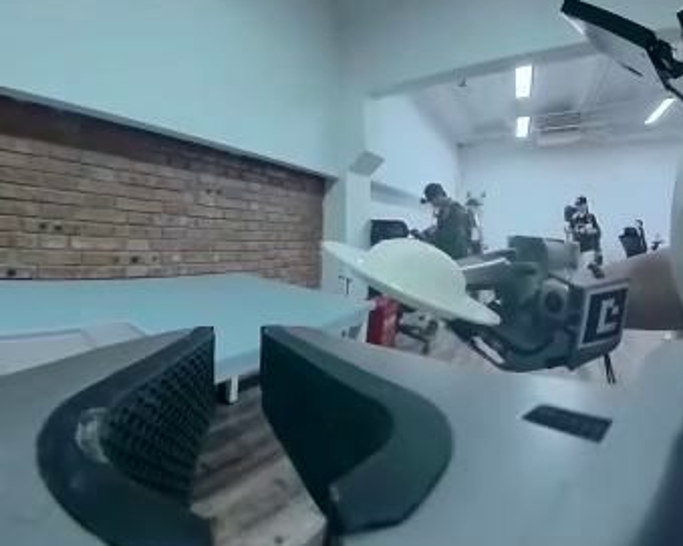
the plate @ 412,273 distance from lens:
0.8 feet
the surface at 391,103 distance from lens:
10.2 feet
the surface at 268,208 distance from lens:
6.0 feet
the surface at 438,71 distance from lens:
6.2 feet
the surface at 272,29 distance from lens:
4.8 feet
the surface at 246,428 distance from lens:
5.0 feet
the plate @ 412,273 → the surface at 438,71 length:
7.3 feet
